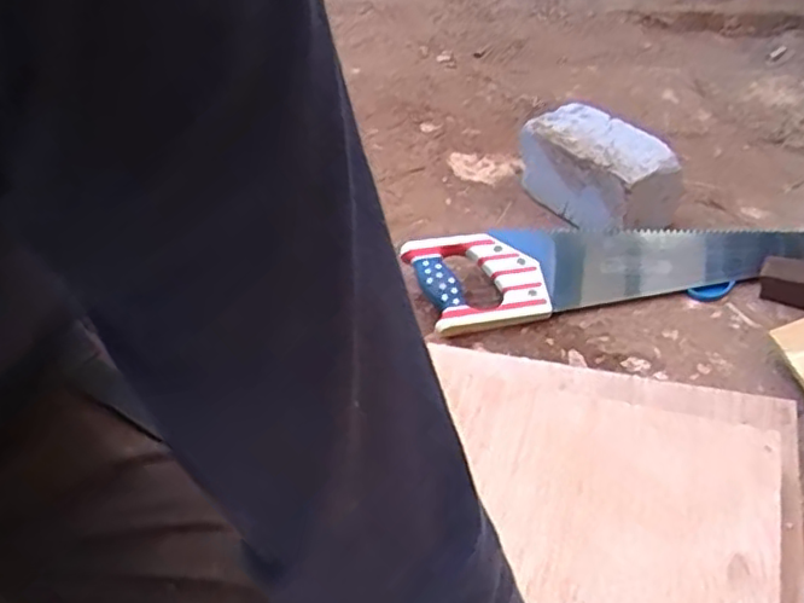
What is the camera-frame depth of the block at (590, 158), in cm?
94.2
